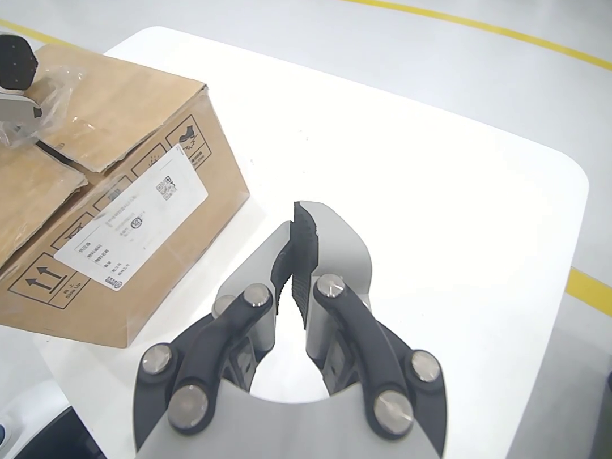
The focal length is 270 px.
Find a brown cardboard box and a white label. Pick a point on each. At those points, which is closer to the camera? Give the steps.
Brown cardboard box: pixel (21, 205), depth ≈ 19.7 cm
White label: pixel (129, 230), depth ≈ 23.7 cm
Compare the depths: 19.7 < 23.7
Closer to the camera: brown cardboard box
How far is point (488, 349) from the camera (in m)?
0.256
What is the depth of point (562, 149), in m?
1.079
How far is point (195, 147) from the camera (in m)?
0.258
